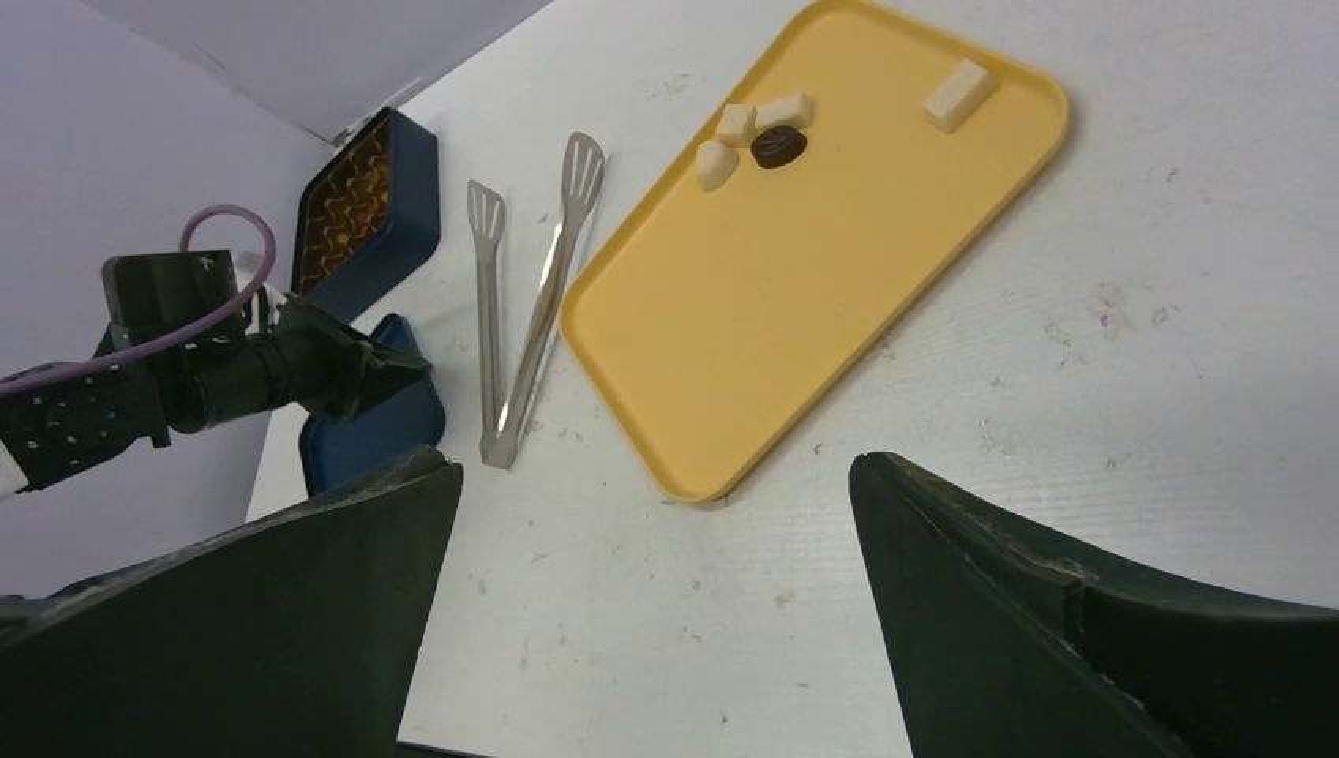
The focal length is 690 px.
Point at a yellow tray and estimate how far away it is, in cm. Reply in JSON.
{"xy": [750, 280], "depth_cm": 43.5}
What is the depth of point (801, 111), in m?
0.439
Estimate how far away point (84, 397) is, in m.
0.395
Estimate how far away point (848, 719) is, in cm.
32.0
